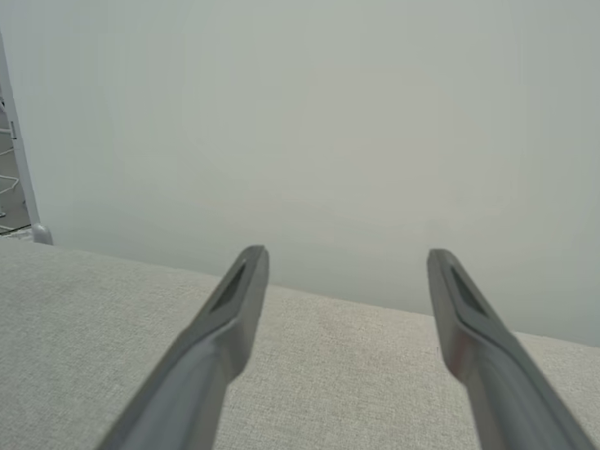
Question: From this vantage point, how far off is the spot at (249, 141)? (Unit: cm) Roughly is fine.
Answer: 66 centimetres

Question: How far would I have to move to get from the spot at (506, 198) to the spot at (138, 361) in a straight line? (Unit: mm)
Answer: 511 millimetres

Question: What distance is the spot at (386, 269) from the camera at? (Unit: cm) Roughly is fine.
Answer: 67 centimetres

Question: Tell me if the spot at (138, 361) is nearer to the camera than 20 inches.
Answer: Yes

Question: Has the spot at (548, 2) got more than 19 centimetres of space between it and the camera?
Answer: Yes

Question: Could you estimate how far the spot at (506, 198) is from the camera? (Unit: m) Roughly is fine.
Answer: 0.56 metres

